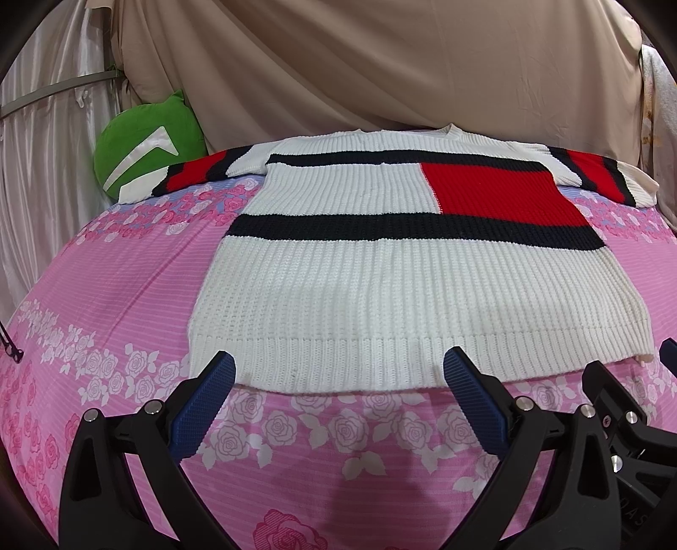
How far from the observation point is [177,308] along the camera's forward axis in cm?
24.1

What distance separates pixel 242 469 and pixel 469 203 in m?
0.416

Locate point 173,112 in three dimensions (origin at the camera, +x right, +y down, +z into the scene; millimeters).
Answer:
(-551, -549, 611)

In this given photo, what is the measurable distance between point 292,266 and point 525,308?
237 millimetres

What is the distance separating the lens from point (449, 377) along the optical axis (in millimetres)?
111

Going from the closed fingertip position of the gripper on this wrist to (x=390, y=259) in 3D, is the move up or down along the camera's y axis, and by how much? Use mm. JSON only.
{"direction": "up", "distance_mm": 52}

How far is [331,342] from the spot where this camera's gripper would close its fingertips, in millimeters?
70

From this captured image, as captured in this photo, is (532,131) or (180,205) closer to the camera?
(180,205)

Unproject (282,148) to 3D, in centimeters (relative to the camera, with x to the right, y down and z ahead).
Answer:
(-13.0, -29.9, 54.8)

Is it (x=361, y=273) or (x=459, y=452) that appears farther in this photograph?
(x=361, y=273)

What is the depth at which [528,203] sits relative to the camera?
34.0 centimetres

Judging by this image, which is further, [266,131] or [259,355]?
[266,131]

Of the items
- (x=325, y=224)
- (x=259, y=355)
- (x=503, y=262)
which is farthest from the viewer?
(x=325, y=224)

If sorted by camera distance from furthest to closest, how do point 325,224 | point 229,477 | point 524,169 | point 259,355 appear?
point 524,169
point 325,224
point 259,355
point 229,477

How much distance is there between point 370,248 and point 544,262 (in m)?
0.215

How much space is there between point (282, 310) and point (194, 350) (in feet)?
0.282

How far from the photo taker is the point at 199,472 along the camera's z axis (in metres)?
0.125

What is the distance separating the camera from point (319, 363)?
7.35 inches

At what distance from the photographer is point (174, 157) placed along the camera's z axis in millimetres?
664

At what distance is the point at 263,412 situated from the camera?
6.37 inches

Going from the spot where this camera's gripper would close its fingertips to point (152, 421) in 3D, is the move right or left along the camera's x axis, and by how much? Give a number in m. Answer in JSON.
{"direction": "left", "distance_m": 0.057}

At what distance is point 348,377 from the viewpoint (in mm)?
177

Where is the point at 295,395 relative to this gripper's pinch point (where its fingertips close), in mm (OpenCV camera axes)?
(-30, 50, 40)

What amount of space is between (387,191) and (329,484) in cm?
37.6

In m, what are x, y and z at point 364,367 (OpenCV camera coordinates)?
(0.020, 0.067, 0.182)

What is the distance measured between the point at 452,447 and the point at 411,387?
0.054 meters

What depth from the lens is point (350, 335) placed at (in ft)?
0.664
